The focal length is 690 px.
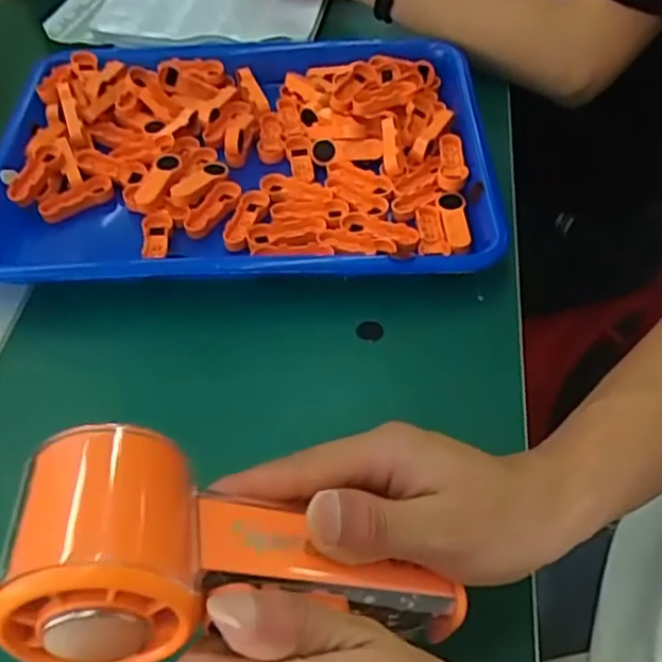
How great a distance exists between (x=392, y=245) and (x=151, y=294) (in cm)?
14.8

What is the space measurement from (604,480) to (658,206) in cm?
55.5

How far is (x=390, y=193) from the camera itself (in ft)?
1.490

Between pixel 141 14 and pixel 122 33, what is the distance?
4.6 cm

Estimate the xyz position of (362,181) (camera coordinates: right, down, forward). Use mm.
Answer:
(21, -100, 466)

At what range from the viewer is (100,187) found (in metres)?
0.460

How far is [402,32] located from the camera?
0.547 m

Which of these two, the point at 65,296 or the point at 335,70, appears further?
the point at 335,70

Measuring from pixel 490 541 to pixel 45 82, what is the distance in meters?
0.449

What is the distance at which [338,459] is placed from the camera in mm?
245

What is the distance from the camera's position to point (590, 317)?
0.847m

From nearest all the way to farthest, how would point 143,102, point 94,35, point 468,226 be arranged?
point 468,226 → point 143,102 → point 94,35

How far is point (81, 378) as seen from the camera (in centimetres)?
39.6

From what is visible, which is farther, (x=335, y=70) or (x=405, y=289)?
(x=335, y=70)

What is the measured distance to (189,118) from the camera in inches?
19.60

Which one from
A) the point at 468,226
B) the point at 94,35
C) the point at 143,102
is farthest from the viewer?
the point at 94,35

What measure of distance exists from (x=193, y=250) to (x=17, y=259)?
104 mm

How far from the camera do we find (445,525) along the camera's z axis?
233 mm

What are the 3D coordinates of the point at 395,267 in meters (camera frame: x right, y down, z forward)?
(0.037, -0.036, 0.394)

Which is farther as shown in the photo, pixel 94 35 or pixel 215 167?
pixel 94 35

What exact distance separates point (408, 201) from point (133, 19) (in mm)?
323

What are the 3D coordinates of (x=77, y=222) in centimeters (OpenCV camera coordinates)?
(-16.6, -7.1, 44.8)

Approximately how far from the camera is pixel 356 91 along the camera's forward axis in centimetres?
50.5
